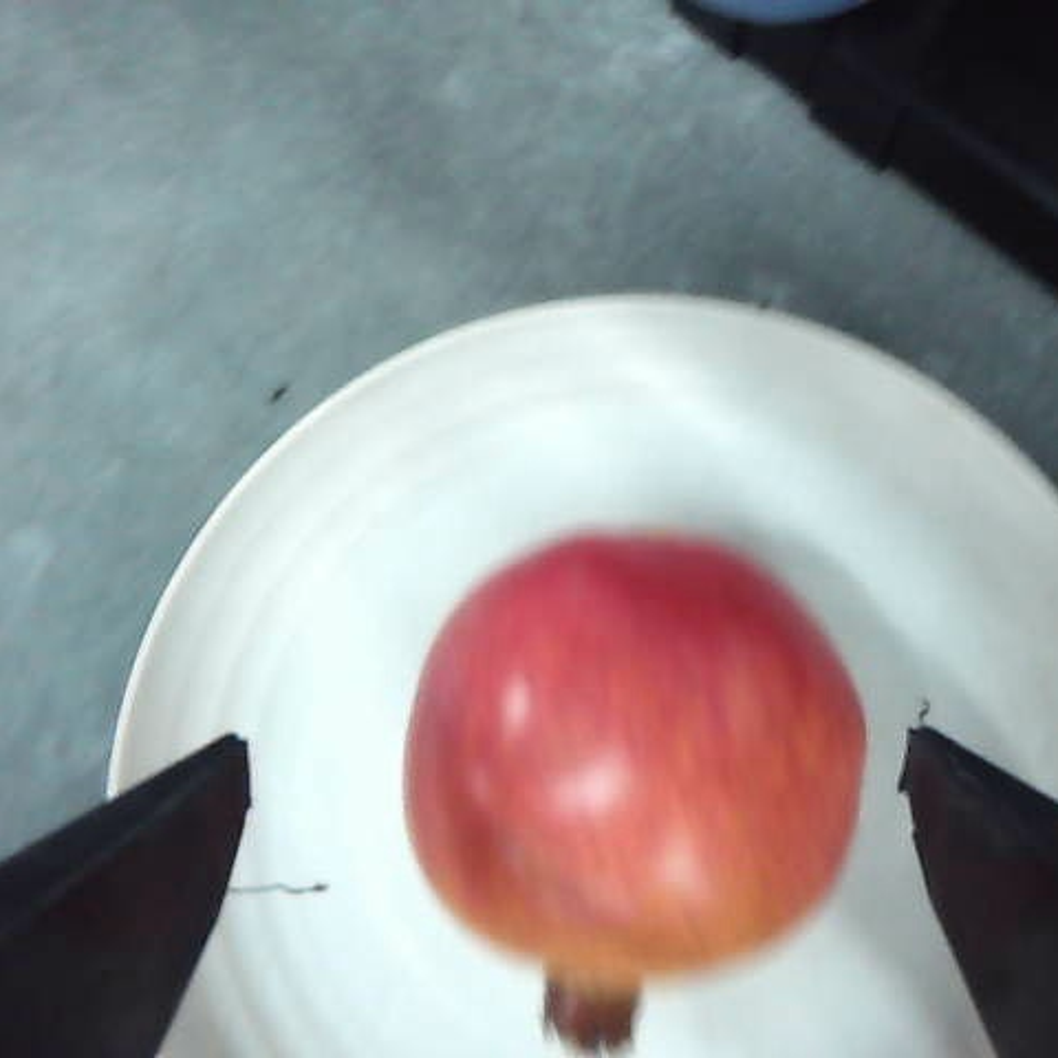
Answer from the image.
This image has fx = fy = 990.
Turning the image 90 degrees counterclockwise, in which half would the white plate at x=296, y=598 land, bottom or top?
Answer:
bottom
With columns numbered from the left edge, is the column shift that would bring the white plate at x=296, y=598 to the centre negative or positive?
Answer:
positive
